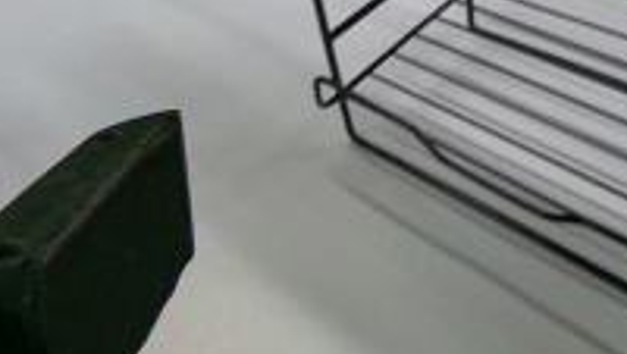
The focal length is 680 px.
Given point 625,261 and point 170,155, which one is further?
point 625,261

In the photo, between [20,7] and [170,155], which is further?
[20,7]

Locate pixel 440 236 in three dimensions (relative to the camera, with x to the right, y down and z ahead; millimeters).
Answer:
(56, 26, 298)

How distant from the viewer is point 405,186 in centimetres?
32.1

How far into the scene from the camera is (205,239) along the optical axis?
0.325 meters

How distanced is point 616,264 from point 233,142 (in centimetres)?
19.6

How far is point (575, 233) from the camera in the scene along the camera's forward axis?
285 millimetres

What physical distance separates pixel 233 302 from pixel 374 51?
0.168 m

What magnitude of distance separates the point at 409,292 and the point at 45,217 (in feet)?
0.736

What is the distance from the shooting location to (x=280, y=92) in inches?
15.04

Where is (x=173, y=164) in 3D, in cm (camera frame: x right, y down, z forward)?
(-1.8, -0.2, 9.6)

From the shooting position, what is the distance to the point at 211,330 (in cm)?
29.3

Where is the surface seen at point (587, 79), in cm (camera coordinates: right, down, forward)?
(14.5, -5.1, 34.1)

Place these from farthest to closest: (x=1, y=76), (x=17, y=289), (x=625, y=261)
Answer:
(x=1, y=76), (x=625, y=261), (x=17, y=289)

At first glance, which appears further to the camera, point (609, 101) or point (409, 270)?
point (609, 101)

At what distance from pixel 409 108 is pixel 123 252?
0.935ft

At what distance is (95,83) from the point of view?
1.377 feet

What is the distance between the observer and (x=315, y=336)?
0.280 metres

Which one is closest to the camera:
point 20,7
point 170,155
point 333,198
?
point 170,155

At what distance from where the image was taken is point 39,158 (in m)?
0.384

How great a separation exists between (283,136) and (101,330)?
0.282 metres

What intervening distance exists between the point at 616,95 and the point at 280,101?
0.178 metres

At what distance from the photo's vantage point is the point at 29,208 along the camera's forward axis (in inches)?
3.02
